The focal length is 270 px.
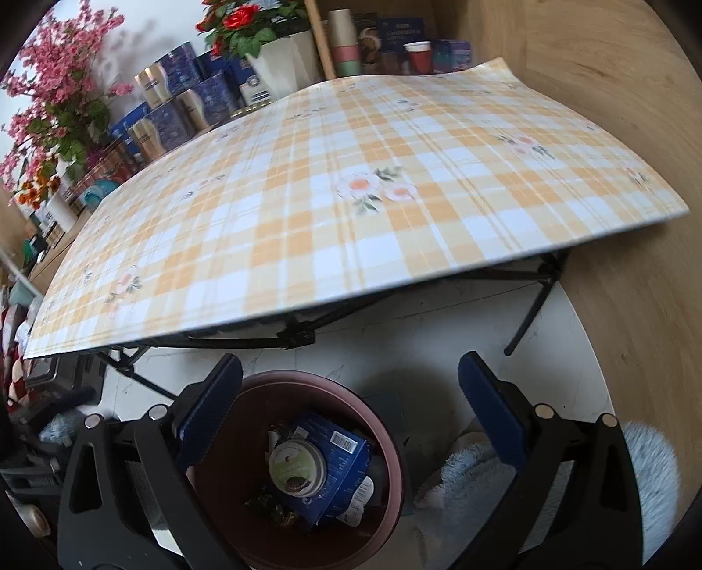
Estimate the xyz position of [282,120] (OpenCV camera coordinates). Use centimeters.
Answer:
(-12.0, -27.8, 39.9)

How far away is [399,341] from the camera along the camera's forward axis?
2.130 ft

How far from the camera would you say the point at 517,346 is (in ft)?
1.84

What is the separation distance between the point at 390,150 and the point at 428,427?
0.54 meters

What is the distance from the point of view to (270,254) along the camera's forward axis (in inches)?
7.38

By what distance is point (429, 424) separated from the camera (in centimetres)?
51.5

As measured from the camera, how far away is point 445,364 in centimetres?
58.9

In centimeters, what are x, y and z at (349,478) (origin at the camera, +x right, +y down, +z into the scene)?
(-0.3, 25.1, 27.8)

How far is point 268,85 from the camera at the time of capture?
20.32 inches

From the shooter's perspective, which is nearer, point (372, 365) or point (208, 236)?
point (208, 236)

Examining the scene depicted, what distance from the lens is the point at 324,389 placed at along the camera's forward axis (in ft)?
0.91

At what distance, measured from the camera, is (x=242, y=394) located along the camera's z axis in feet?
0.96

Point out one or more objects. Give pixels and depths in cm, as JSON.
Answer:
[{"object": "table", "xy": [351, 197], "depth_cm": 20.9}, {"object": "white floor", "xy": [439, 351], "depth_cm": 61.1}, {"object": "bin", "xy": [307, 465], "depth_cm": 28.9}]

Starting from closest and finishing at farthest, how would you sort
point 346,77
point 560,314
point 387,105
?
point 387,105 → point 346,77 → point 560,314

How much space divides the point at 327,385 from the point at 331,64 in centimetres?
63.2

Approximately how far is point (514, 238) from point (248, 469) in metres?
0.44

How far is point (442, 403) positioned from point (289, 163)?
0.55 m

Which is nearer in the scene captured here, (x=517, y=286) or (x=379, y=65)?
(x=379, y=65)
